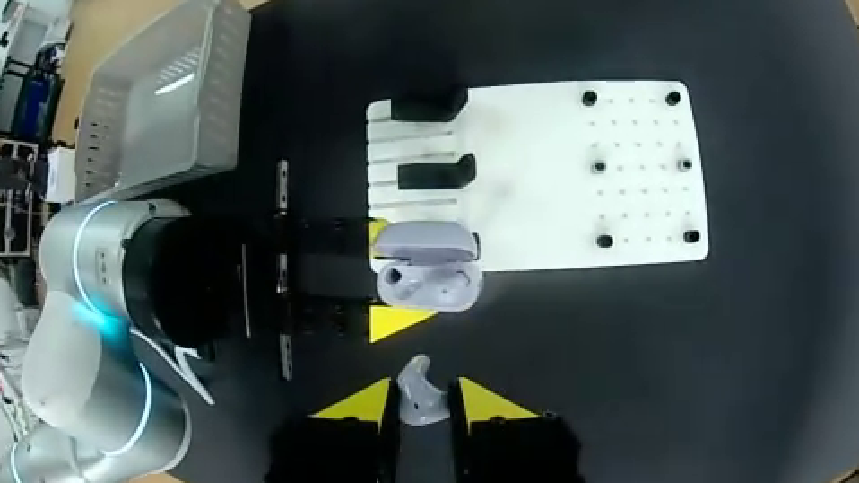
> I'd like to know the width of the case.
A) 0.05 m
B) 0.08 m
A) 0.05 m
